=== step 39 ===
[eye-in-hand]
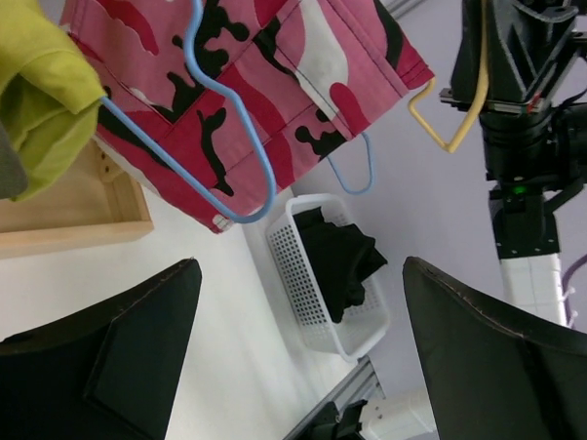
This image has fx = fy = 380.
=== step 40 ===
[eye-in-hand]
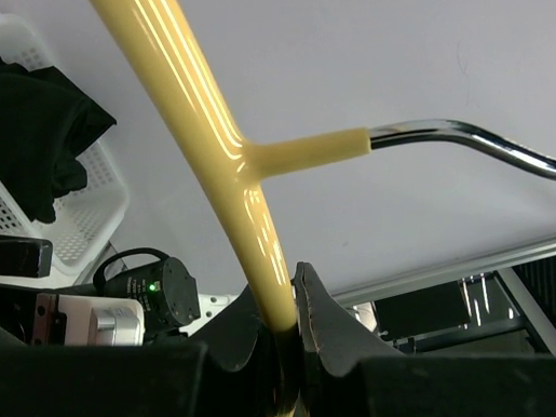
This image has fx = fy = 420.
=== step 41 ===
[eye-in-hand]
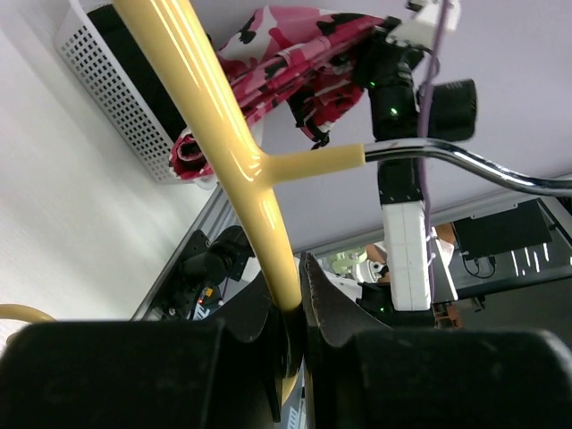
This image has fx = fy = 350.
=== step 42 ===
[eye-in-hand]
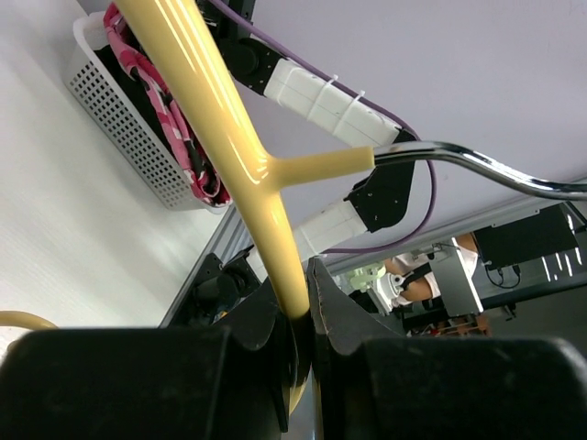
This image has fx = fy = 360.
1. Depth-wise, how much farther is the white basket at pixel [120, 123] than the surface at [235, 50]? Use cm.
About 10.8 cm further away.
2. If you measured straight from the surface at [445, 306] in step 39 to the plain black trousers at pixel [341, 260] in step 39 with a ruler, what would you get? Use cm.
They're about 64.5 cm apart.
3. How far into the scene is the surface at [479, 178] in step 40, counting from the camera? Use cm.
Approximately 76.5 cm.
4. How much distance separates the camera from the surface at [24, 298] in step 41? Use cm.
Somewhere near 39.4 cm.
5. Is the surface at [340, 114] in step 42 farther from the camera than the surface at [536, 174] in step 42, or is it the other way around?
The surface at [536, 174] in step 42, it's more distant.
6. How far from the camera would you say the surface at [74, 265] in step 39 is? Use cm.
It's roughly 50.8 cm from the lens.
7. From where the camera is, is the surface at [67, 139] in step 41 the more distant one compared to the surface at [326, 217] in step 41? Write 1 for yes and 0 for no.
0
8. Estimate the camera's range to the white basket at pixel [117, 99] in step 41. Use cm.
Roughly 53.9 cm from the viewpoint.
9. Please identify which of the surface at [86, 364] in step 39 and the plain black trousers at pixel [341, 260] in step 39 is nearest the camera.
The surface at [86, 364] in step 39 is closer.
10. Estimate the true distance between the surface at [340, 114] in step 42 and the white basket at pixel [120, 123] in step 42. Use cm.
About 34.9 cm, straight-line.
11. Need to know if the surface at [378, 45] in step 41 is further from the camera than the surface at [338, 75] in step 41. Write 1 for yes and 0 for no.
0
